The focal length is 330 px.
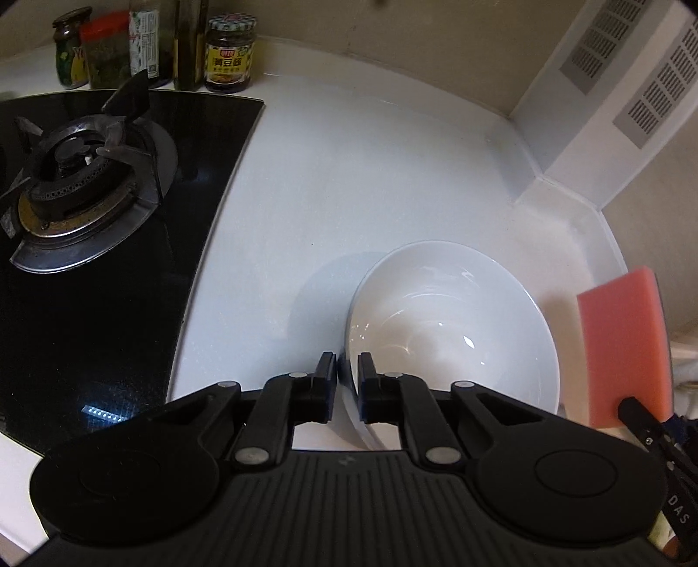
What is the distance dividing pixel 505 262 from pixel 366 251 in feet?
0.550

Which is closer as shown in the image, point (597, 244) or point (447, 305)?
point (447, 305)

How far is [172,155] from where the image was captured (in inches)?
10.16

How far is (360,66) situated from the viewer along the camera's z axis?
1.235 ft

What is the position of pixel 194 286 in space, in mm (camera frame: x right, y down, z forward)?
(-113, 0, 218)

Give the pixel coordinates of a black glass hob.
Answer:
(109, 262)

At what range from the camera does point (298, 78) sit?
0.389m

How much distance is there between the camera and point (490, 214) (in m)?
0.367

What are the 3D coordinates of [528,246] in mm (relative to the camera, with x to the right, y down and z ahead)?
(223, -51, 364)

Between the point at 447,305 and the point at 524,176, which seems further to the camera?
the point at 524,176

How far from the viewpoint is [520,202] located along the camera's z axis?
40.0cm

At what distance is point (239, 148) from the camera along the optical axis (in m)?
0.290

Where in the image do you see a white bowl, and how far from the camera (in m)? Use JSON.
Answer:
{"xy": [454, 332], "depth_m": 0.242}

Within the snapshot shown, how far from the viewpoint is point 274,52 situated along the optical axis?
0.352m

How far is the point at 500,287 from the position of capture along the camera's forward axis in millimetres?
210

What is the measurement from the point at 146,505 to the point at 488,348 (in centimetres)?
23.9

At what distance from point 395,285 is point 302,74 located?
36.0cm

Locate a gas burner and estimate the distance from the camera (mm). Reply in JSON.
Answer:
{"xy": [83, 175], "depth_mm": 180}

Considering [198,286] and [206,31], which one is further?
[206,31]

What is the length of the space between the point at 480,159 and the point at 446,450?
0.461m
